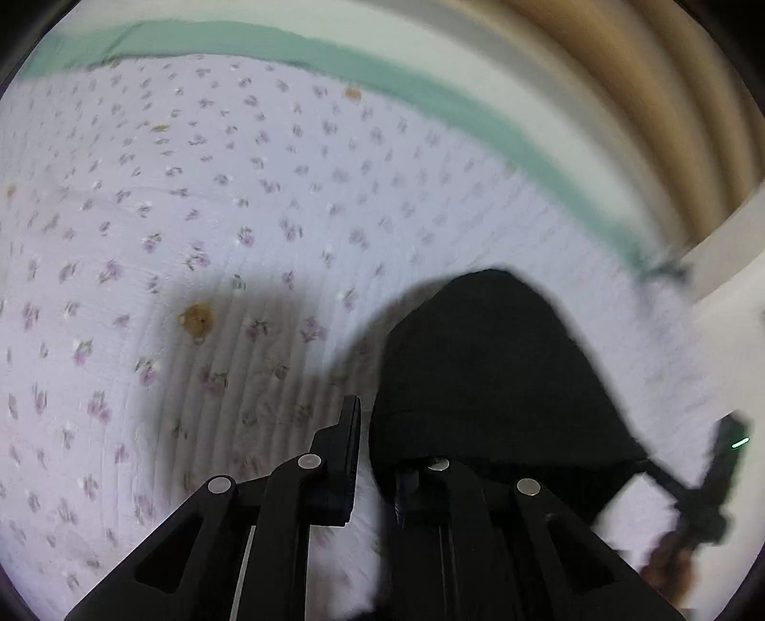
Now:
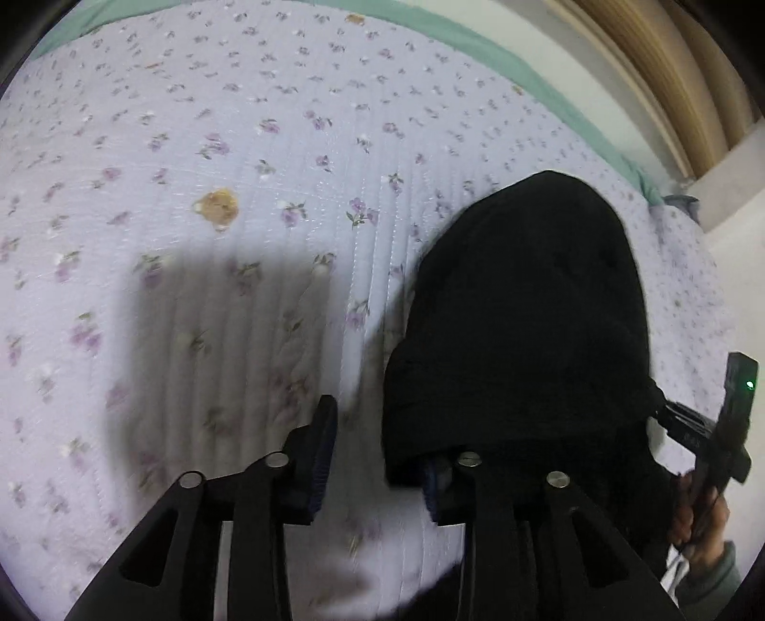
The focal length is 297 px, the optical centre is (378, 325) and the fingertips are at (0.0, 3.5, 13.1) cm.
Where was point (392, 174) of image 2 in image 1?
[348, 290]
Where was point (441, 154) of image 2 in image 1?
[404, 262]
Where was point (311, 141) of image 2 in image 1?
[280, 256]
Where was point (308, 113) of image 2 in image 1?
[283, 222]
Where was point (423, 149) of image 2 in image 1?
[387, 257]
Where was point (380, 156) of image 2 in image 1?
[341, 270]
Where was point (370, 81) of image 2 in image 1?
[354, 171]
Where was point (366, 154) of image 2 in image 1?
[328, 269]
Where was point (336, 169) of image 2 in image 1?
[298, 287]
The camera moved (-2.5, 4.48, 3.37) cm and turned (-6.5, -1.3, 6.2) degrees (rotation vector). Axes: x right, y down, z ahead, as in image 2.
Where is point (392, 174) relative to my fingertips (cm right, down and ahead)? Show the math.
Match in image 1: (348, 290)
Lens distortion: too large to triangulate
Estimated depth ≈ 15.8 cm
Right of the camera ≈ 0.8 cm
Down from the camera ≈ -8.9 cm
Offset = (right, down, depth) - fingertips = (0.8, -8.9, 15.8) - (0.0, 3.5, 13.1) = (0.8, -12.4, 2.7) cm
Between the fingers? no
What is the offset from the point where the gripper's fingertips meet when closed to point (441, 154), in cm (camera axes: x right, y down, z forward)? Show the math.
Match in image 1: (404, 262)
Lens distortion: too large to triangulate
Estimated depth ≈ 18.0 cm
Right of the camera ≈ 4.5 cm
Down from the camera ≈ -12.1 cm
Offset = (right, down, depth) - fingertips = (4.5, -12.1, 18.0) - (0.0, 3.5, 13.1) = (4.5, -15.6, 4.9) cm
Between the fingers? no
